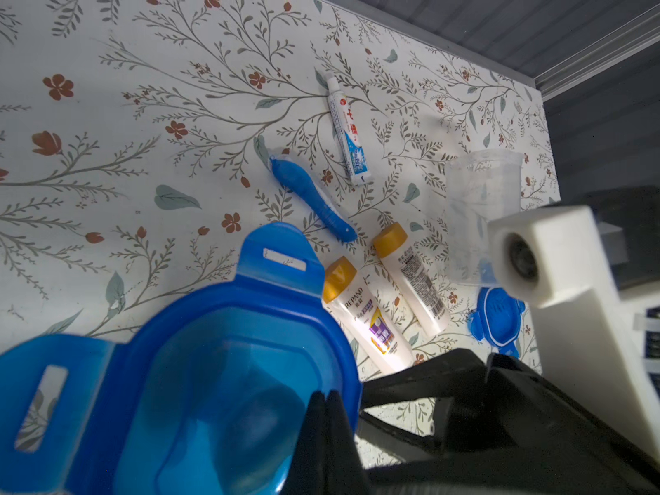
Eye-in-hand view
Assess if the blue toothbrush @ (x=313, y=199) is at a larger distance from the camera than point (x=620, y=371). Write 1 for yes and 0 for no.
1
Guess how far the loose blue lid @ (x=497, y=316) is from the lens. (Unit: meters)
0.384 m
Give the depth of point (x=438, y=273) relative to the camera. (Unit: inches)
13.6 in
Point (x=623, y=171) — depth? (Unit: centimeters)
50.0 cm
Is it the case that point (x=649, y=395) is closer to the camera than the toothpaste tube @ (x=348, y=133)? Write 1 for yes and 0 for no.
1
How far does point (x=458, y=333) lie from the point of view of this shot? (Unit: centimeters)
34.8 cm
